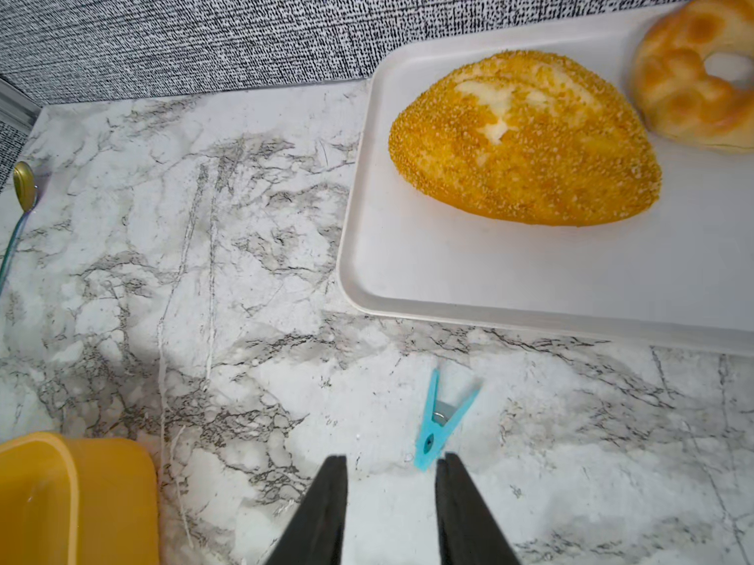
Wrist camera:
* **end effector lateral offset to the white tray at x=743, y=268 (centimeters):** right 19.6
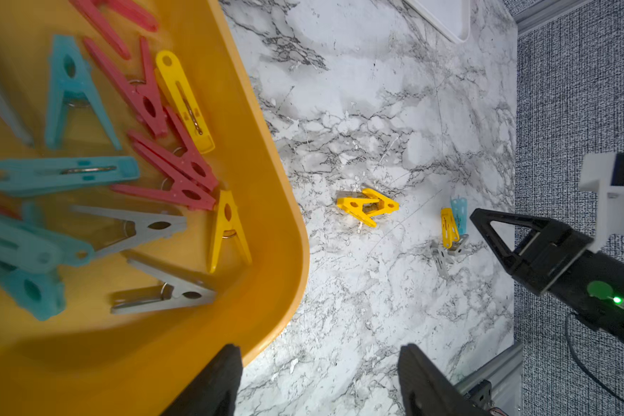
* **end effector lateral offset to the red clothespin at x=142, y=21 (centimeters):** left 10.3
